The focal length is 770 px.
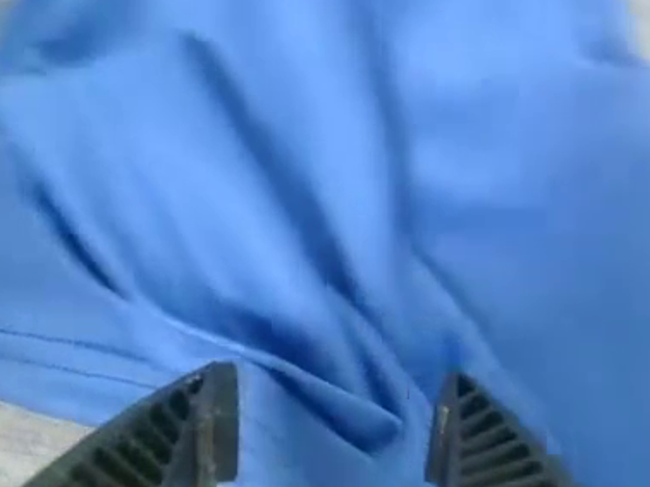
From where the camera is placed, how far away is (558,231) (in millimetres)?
186

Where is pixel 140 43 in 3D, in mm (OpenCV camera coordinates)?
(-39, -42, 164)

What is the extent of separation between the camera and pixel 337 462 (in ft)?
0.588

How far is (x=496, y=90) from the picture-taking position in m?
0.176

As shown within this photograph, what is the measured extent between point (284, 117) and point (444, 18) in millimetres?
43

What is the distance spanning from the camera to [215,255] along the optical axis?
0.546ft

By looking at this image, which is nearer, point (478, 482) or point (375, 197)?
point (478, 482)

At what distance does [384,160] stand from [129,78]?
56 millimetres

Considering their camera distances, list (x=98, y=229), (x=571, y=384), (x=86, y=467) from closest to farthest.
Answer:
(x=86, y=467)
(x=98, y=229)
(x=571, y=384)

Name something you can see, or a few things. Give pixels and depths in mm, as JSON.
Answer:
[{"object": "blue shirt", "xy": [322, 157], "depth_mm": 164}]

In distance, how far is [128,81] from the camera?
0.532 ft

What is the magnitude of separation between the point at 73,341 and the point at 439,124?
0.308 ft

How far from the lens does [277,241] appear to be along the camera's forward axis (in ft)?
0.547

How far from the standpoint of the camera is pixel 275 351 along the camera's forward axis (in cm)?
17.2

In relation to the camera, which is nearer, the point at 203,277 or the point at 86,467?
the point at 86,467

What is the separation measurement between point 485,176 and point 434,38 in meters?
0.033

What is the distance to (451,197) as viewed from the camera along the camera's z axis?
0.176 metres

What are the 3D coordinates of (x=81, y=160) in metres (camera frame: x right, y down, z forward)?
(-0.051, -0.017, 0.161)
